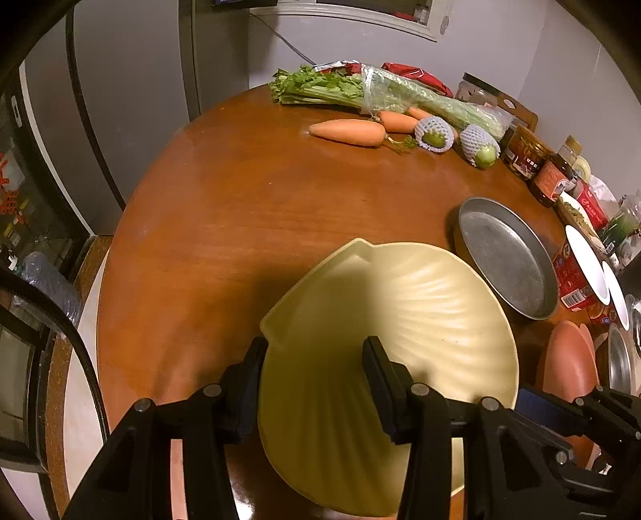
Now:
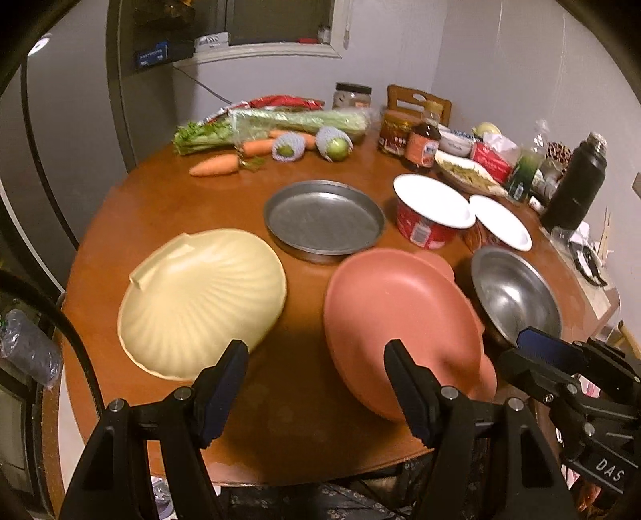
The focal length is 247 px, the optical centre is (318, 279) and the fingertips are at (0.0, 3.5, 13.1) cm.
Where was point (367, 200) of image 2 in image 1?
[536, 243]
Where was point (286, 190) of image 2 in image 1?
[466, 202]
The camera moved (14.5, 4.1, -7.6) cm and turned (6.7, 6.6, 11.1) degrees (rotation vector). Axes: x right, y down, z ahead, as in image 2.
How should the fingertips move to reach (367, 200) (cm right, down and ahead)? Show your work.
In image 1: (536, 243)
Lens distortion: too large to triangulate
Depth ≈ 30.0 cm
Right of the camera ≈ 6.3 cm
Down from the camera ≈ -10.2 cm
From the fingertips = (right, down, depth) − fingertips = (6.3, -10.2, 30.0) − (0.0, 3.5, 13.1) = (6.3, -13.7, 16.9) cm
If I closed now, would that point be between the fingertips? no
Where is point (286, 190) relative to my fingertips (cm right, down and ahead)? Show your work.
In image 1: (466, 202)
Lens distortion: too large to triangulate
Depth ≈ 29.6 cm
Right of the camera ≈ -4.0 cm
Down from the camera ≈ -11.4 cm
From the fingertips = (right, down, depth) − fingertips = (-4.0, -11.4, 29.6) − (0.0, 3.5, 13.1) = (-4.0, -14.9, 16.5) cm
If I closed now, would that point be between the fingertips? no
